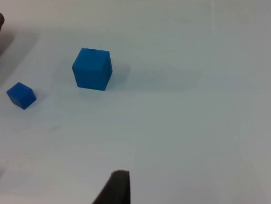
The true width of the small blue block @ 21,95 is 3.9 centimeters.
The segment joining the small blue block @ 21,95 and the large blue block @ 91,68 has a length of 12.0 centimeters.
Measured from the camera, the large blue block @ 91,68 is 49.8 centimeters away.
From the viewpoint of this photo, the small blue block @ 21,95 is 49.7 centimeters away.
